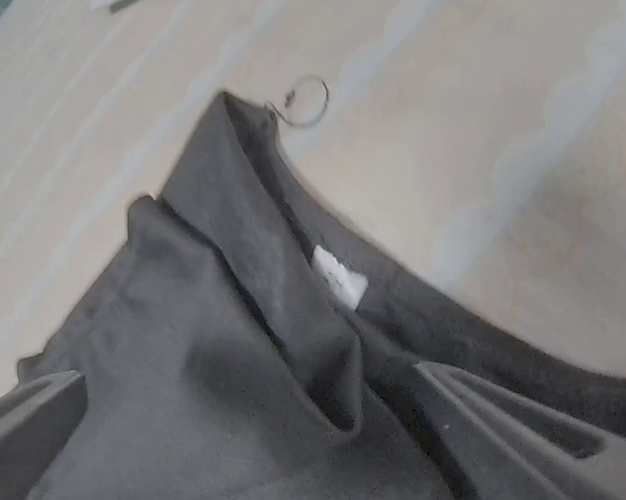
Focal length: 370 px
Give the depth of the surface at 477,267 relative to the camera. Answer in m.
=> 0.112
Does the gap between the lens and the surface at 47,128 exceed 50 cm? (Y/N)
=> N
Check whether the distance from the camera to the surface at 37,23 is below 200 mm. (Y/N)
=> N
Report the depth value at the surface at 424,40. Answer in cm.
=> 13.5
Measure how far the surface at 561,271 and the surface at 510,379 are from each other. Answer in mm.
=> 33
